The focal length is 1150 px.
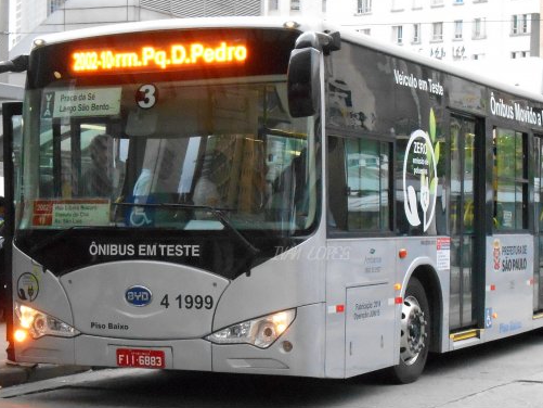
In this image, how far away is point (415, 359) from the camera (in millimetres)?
10558

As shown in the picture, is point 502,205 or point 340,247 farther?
point 502,205

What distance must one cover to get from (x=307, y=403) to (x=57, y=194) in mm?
2684

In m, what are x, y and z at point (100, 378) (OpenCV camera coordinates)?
(-1.65, 1.67, 11.08)

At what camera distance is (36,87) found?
31.5ft

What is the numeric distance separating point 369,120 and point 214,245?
6.10 ft

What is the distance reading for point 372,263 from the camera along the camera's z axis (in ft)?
31.5

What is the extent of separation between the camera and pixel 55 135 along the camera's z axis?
9409 millimetres

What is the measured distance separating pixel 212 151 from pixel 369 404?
2.52 m

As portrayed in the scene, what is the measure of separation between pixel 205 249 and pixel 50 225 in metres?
1.46

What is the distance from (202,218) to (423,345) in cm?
302

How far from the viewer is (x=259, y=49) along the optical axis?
879 centimetres

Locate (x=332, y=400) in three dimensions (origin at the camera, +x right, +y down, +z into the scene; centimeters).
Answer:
(51, 166, 969)

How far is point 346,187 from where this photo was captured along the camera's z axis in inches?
361

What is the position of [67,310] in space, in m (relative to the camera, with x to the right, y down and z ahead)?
(-1.63, 0.86, 9.23)

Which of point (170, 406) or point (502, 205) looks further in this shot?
point (502, 205)

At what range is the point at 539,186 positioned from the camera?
1390 cm

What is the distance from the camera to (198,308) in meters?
8.75

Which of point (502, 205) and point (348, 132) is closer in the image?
point (348, 132)

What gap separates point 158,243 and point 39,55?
2.05m

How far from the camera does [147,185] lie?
888cm
